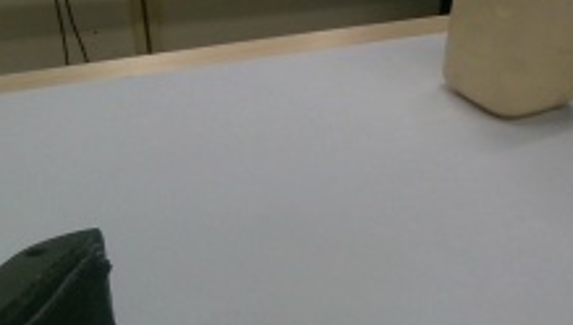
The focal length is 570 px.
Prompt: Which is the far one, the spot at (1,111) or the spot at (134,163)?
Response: spot at (1,111)

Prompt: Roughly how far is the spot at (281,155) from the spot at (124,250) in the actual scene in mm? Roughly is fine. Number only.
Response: 114

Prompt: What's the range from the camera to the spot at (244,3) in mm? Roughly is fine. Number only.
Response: 1647

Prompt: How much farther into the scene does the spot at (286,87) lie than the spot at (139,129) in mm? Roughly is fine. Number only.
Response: 60

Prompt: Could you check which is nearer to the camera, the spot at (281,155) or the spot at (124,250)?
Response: spot at (124,250)

